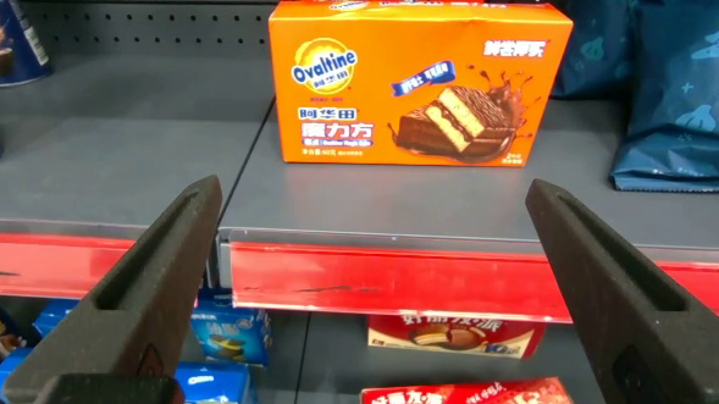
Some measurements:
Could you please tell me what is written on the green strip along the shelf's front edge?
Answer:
The strip is red, not green.
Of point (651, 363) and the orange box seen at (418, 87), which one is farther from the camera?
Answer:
I think the orange box seen at (418, 87).
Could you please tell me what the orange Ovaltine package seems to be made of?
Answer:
Thin cardboard
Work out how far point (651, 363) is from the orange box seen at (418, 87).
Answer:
It's about 8.6 inches.
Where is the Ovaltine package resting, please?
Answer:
It is on the upper grey shelf, above the red strip.
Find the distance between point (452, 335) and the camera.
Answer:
24.7 inches, roughly.
